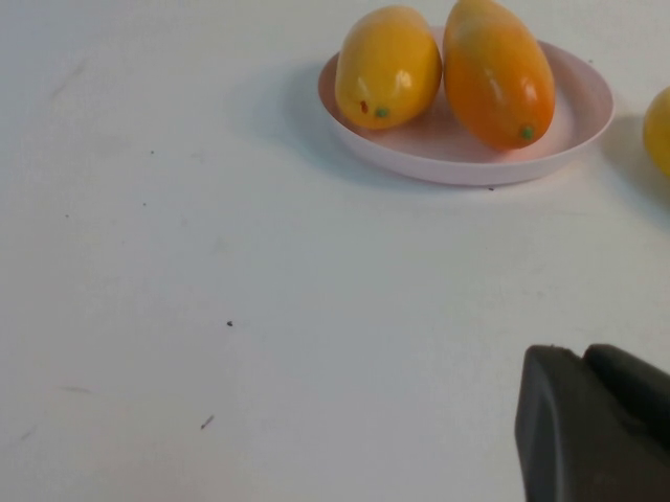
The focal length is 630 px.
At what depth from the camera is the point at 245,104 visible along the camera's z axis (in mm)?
433

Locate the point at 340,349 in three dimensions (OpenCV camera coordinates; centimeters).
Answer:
(0.4, 3.9, 27.4)

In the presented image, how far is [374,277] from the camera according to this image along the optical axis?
12.08 inches

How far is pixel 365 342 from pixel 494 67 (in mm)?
170

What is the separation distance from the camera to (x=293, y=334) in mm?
281

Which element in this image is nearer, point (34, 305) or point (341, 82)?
point (34, 305)

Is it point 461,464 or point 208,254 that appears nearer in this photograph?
point 461,464

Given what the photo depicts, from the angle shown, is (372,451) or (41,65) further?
(41,65)

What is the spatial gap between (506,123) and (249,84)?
19.6 cm

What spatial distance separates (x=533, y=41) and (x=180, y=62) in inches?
10.20

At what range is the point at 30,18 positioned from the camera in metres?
0.544

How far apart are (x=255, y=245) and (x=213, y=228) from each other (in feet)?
0.091

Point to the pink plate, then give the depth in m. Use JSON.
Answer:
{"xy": [571, 105], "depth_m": 0.414}

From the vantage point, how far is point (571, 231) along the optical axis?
0.330 m

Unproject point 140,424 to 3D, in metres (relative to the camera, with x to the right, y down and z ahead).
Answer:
(-0.074, 0.065, 0.249)

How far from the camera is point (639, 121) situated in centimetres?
40.9

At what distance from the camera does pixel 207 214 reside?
34.5 centimetres

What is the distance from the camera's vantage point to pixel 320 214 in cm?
34.4
